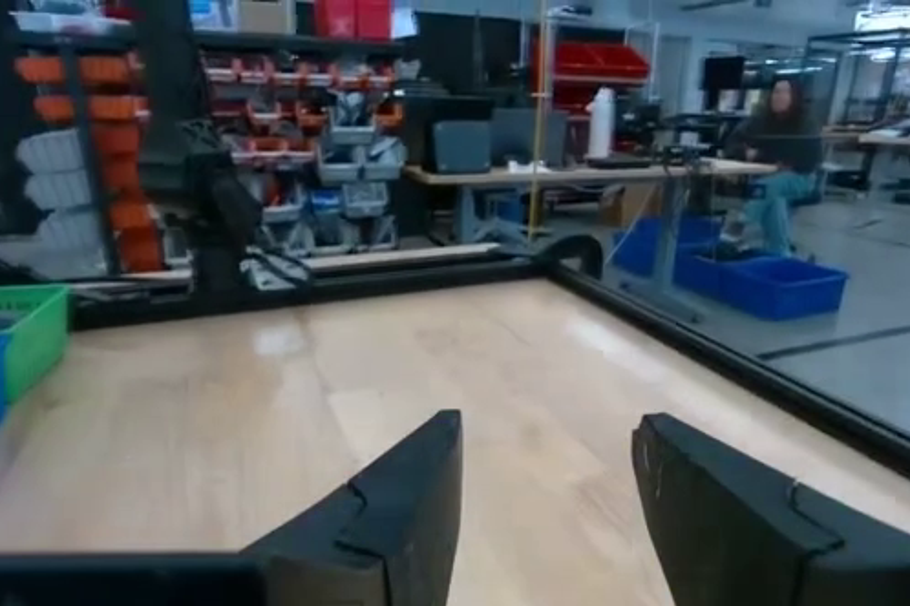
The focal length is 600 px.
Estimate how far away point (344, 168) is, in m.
2.031
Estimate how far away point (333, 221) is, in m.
2.135
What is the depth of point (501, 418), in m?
0.410
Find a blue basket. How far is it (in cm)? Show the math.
Pixel: (781, 289)
Opposite edges: (722, 279), (841, 299)
Size in the image = sqrt((841 - 722)^2 + (299 - 279)^2) = 121 px
Actual size ≈ 62.9 cm
Depth = focal length * actual size / size in the image = 600 * 62.9 / 121 = 311.9 cm
